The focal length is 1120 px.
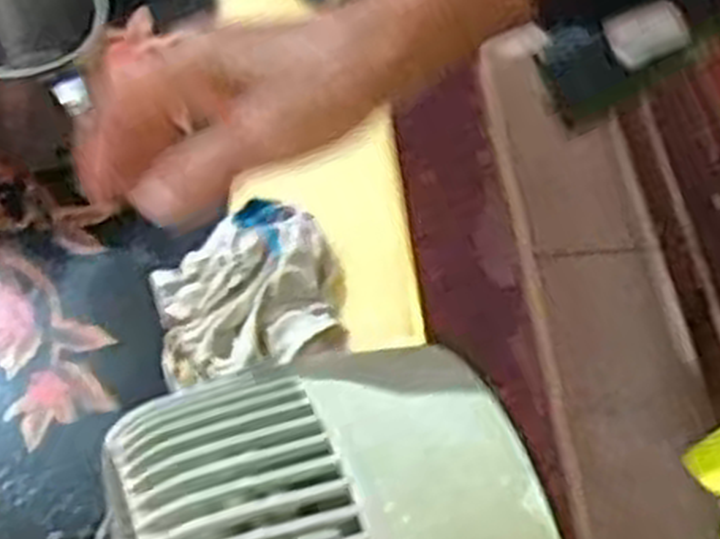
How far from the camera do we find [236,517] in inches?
18.22

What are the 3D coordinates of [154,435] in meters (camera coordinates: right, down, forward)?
(-0.088, 0.070, 0.466)

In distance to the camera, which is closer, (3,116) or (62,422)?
(62,422)

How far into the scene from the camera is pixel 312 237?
765 mm

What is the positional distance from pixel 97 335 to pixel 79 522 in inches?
5.42

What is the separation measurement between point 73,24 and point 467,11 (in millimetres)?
516

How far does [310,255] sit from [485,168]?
0.571 feet

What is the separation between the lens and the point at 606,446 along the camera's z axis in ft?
4.294

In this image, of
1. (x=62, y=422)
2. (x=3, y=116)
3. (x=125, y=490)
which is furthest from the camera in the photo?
(x=3, y=116)

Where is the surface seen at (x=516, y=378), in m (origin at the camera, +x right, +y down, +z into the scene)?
(0.105, 0.075, 0.780)

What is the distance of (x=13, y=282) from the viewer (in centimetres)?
78.8

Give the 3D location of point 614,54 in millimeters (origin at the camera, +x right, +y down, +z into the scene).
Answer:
(87, -74, 400)

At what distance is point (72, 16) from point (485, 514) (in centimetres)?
58.5

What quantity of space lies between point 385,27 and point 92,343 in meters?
0.430

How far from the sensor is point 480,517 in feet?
1.334

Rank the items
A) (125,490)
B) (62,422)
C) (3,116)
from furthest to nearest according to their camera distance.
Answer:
(3,116)
(62,422)
(125,490)

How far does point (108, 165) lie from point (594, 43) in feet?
0.633

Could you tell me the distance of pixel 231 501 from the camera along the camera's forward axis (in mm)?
465

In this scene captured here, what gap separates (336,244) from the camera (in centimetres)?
78.6

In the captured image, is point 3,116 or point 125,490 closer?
point 125,490

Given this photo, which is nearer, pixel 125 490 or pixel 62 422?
pixel 125 490

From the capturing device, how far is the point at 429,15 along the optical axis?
16.21 inches

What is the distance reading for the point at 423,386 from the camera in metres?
0.443
